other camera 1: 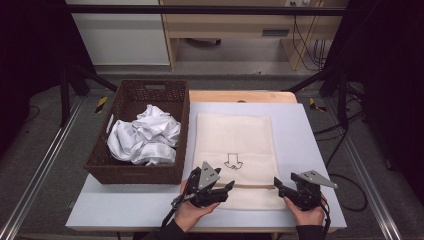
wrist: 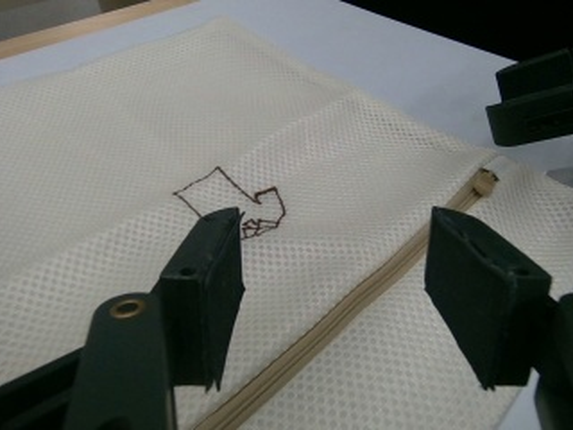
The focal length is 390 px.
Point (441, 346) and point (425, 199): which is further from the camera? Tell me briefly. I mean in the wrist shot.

Point (425, 199) is farther.

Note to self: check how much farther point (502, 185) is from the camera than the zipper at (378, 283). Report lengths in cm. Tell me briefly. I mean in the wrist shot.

Point (502, 185) is farther by 4.5 cm.

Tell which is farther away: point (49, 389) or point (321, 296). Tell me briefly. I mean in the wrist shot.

Point (321, 296) is further away.

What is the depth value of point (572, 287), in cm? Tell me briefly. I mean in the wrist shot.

Roughly 18.8 cm from the viewpoint.

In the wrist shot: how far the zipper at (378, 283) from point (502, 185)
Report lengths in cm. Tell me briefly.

About 11.1 cm, straight-line.

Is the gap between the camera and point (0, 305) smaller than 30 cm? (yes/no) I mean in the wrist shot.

yes

